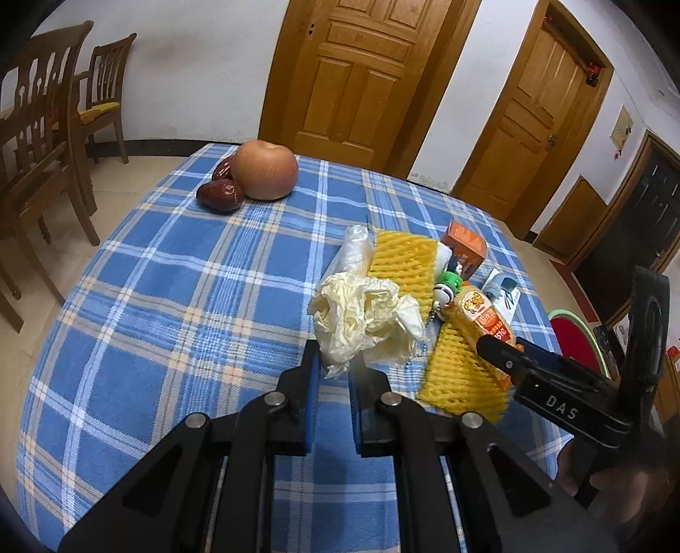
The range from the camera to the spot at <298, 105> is one hundred forty-one centimetres.
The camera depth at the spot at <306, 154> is one hundred sixty-seven centimetres.
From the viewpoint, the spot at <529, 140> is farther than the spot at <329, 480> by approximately one hundred thirty-three centimetres.
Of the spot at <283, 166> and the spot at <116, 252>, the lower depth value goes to the spot at <116, 252>.
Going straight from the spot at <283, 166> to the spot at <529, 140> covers two hundred twenty-five centimetres.
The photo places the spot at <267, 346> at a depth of seventeen centimetres.
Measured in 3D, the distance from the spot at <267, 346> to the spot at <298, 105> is one hundred seventy-two centimetres.
